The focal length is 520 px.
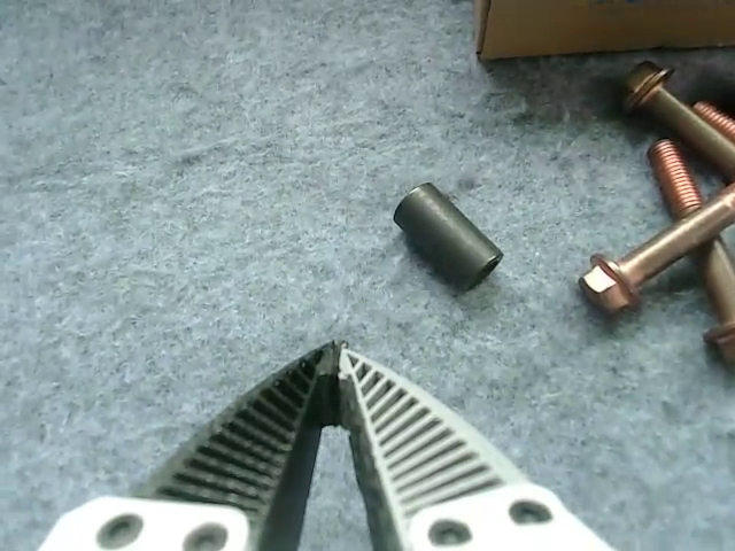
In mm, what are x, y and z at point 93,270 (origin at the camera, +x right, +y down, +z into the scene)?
(-98, -2, 186)

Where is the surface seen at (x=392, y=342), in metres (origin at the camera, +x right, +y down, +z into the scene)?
(0.008, 0.022, 0.166)

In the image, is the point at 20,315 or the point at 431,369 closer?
the point at 431,369

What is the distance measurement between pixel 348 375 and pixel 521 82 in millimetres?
135

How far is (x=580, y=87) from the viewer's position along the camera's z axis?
0.189m

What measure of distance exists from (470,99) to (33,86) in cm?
18.0

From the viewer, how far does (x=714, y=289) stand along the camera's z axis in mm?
152

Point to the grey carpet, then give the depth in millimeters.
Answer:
(173, 171), 196 millimeters

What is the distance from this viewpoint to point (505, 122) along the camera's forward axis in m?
0.188

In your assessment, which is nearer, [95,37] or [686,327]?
[686,327]

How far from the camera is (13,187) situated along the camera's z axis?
0.660ft

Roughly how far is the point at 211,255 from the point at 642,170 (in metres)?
0.151

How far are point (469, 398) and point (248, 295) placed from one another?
80 millimetres

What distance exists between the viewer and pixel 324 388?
0.119 meters

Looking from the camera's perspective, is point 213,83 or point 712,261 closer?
point 712,261

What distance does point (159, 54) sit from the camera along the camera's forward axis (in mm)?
216

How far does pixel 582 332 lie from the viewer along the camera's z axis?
161 mm

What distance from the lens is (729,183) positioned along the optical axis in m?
0.169
